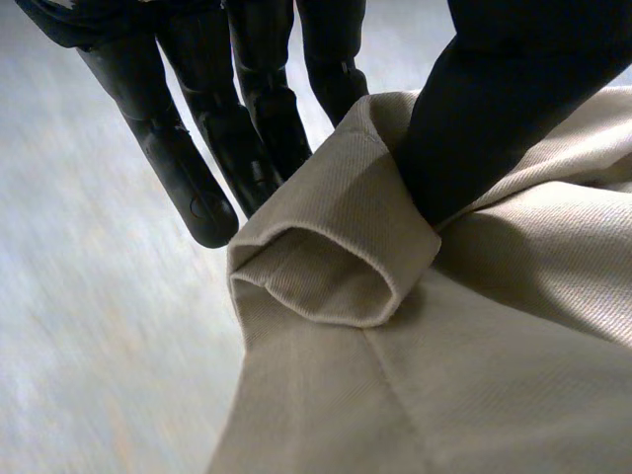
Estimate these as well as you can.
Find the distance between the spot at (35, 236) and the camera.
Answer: approximately 69.0 cm
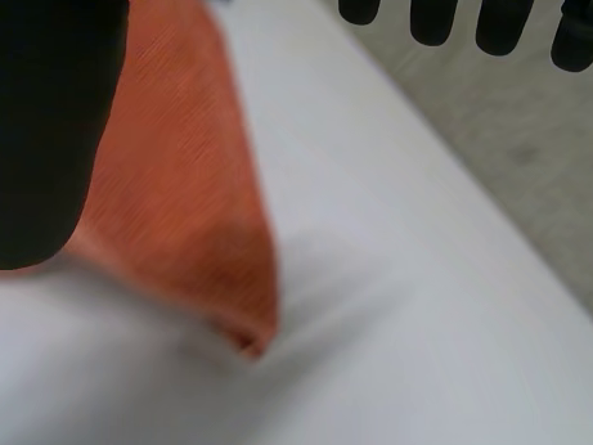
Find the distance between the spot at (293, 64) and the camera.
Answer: approximately 55.7 cm
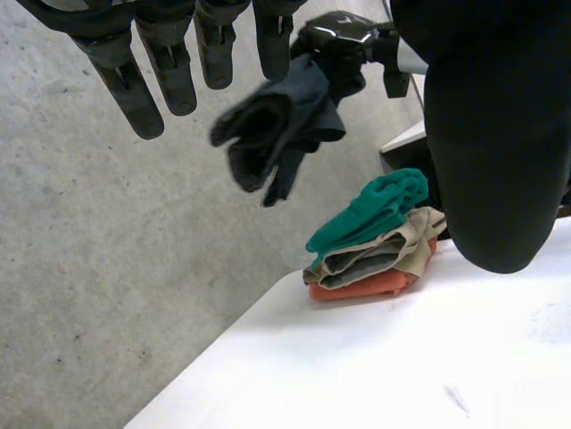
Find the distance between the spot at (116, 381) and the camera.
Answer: approximately 58.3 cm
